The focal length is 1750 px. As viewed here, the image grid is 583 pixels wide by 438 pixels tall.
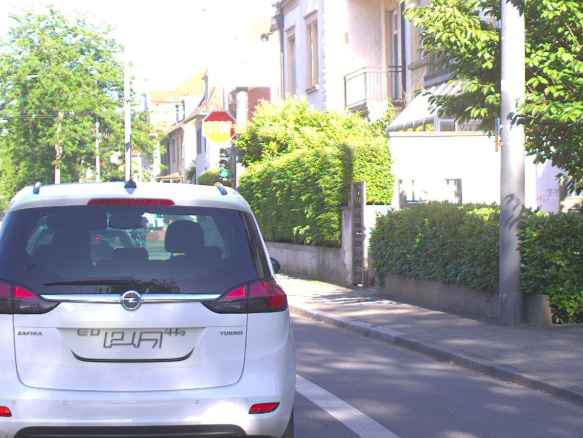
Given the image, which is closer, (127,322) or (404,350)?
(127,322)

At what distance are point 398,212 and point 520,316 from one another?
299 inches

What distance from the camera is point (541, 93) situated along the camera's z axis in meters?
20.6

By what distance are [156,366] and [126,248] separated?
0.61 meters

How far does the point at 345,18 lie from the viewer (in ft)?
172

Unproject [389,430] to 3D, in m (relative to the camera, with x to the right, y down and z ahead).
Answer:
(0.67, 1.44, 12.01)

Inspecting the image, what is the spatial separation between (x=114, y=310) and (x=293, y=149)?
111 ft

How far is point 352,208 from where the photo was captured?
31.7 m

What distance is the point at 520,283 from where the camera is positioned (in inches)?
794

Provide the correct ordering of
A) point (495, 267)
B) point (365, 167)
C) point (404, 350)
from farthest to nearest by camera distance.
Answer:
point (365, 167) > point (495, 267) > point (404, 350)

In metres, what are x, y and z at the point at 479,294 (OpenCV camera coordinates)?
(2.48, 0.98, 23.05)

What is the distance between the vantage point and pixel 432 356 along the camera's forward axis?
60.1 ft

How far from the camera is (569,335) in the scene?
18.8m

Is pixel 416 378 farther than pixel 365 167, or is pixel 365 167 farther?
pixel 365 167

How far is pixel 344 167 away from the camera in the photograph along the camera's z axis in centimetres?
3208

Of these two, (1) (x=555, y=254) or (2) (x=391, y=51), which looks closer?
(1) (x=555, y=254)

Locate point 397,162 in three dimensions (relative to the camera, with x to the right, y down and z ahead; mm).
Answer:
(1893, -993, 31295)

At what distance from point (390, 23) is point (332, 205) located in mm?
19999

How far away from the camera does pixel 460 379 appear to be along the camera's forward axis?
15588 mm

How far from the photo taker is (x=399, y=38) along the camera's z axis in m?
52.1

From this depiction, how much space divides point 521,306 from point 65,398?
11953 mm

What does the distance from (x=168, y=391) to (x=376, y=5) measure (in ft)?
146

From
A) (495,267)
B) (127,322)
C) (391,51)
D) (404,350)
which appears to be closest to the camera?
(127,322)
